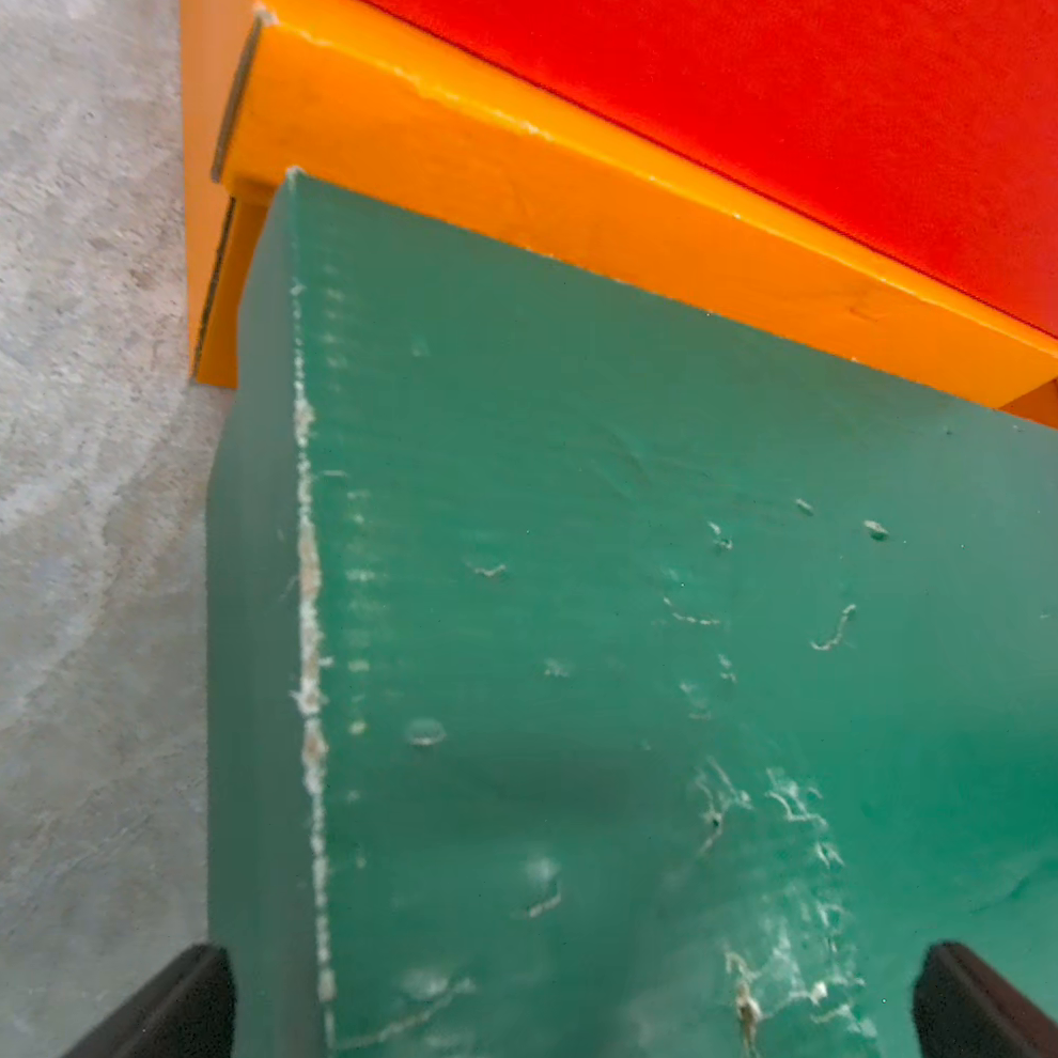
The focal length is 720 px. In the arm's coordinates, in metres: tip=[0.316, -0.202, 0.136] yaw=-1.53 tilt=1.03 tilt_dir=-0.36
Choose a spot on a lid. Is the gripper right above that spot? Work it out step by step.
Lid: pixel (679, 689)
Going straight down, the gripper lands at: (559, 970)
Gap right in the image ≈ 0.023 m
Gap up in the image ≈ 0.040 m
Image right, in the arm's axes = (cos(yaw), sin(yaw)) = (cos(-1.53), sin(-1.53)) = (0.041, -0.999)
Image up, in the arm's axes = (-sin(yaw), cos(yaw)) = (0.999, 0.041)
Move = gap right * image right + gap up * image up = 0.023 * (0.041, -0.999) + 0.040 * (0.999, 0.041) = (0.041, -0.021) m
Target = tip + move = (0.316, -0.202) + (0.041, -0.021) = (0.357, -0.223) m
Length of the move = sqrt(0.041^2 + (-0.021)^2) = 0.046 m
Lined up (within 0.02 m)? 0.046 >= 0.02, so no
